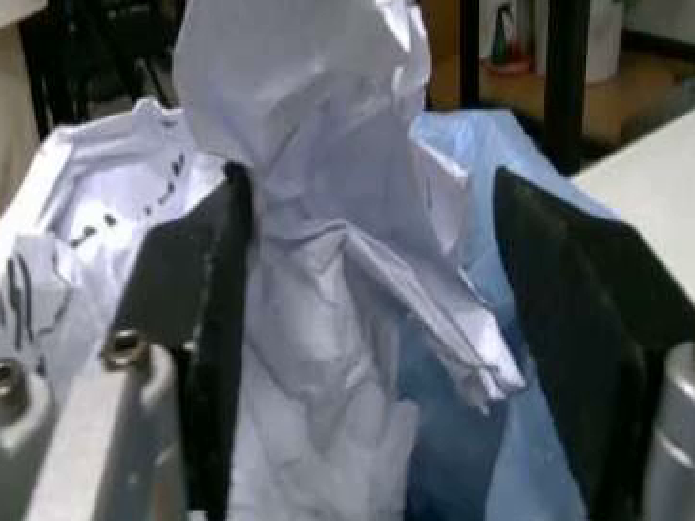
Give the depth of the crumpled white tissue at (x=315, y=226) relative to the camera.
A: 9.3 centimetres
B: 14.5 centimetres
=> B
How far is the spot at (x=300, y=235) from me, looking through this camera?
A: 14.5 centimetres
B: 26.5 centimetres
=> A
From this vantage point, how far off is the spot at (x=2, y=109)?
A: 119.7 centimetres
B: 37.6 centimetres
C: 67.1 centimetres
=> C
